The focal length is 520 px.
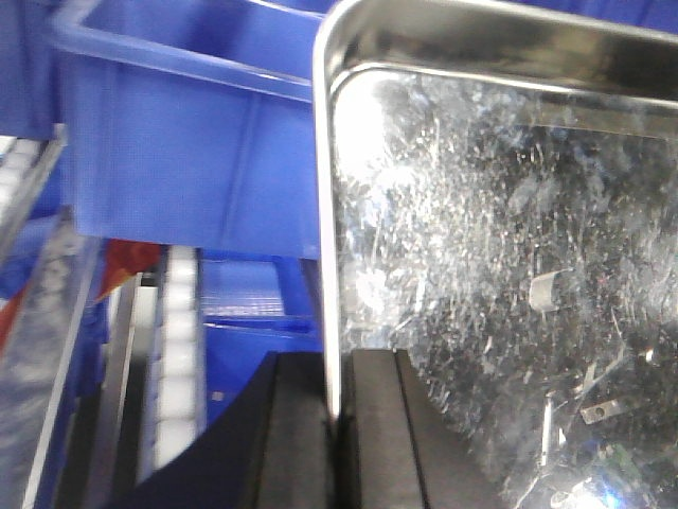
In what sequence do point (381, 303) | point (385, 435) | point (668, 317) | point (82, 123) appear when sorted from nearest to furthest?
point (385, 435) → point (381, 303) → point (668, 317) → point (82, 123)

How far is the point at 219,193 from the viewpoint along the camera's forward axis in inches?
17.19

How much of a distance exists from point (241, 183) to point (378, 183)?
0.967 ft

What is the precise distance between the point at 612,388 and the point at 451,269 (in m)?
0.079

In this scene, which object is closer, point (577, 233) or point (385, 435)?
point (385, 435)

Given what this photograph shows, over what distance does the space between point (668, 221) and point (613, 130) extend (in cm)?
4.6

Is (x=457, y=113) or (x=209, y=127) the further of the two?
(x=209, y=127)

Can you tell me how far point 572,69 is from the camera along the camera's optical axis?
0.182 m

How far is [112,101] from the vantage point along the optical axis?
383 millimetres

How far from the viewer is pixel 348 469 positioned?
0.085 metres

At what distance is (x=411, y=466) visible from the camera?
0.259 feet

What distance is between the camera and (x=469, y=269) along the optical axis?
0.158 metres

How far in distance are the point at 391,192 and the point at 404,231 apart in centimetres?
1.2

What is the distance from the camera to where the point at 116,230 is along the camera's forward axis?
1.471ft

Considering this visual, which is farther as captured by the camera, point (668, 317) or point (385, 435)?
point (668, 317)

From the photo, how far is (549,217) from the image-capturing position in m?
0.172

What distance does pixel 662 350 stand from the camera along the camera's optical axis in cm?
19.7

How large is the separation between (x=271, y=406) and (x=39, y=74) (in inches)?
23.94

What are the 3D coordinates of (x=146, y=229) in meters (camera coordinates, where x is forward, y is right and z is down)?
(0.443, -0.152, -0.002)

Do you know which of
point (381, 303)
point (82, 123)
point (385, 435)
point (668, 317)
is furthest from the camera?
point (82, 123)

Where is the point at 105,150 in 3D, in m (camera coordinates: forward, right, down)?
(0.406, -0.170, -0.063)

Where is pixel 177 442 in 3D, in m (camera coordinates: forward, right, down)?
(0.342, -0.097, 0.137)

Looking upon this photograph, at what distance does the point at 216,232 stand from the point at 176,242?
0.118 feet
